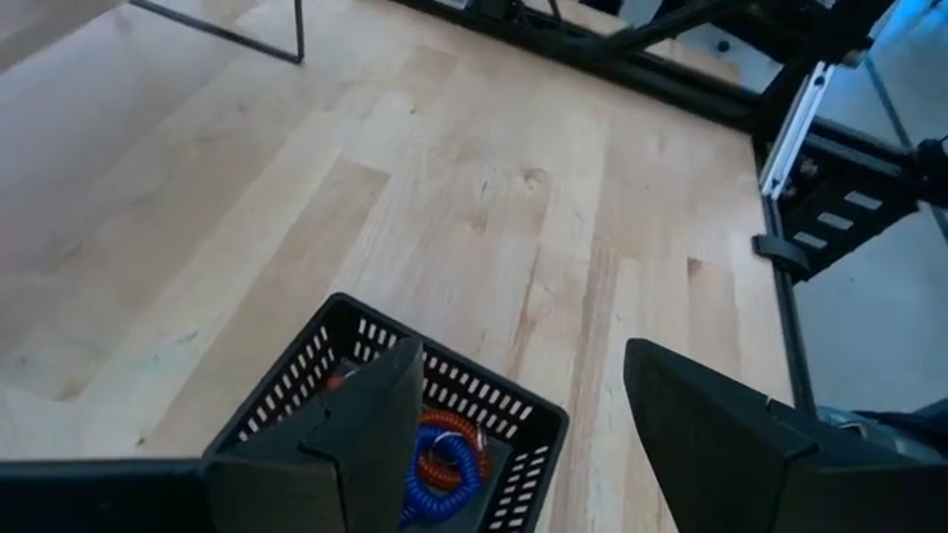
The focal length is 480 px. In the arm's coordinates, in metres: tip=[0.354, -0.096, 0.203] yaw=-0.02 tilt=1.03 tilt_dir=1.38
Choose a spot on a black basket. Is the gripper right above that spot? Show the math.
Black basket: at (347, 333)
Going straight down, the gripper lands at: (394, 522)
Gap right in the picture ≈ -0.044 m
Gap up in the picture ≈ 0.100 m
Picture right, in the arm's axes = (cos(yaw), sin(yaw)) = (cos(-0.02), sin(-0.02)) = (1.000, -0.020)
Picture up, in the arm's axes = (-sin(yaw), cos(yaw)) = (0.020, 1.000)
Move = gap right × picture right + gap up × picture up = -0.044 × (1.000, -0.020) + 0.100 × (0.020, 1.000) = (-0.042, 0.101) m
New position = tip + move = (0.354, -0.096) + (-0.042, 0.101) = (0.312, 0.005) m
Length of the move = √((-0.042)² + 0.101²) = 0.109 m
Lined up (within 0.02 m)? 0.109 ≥ 0.02, so no
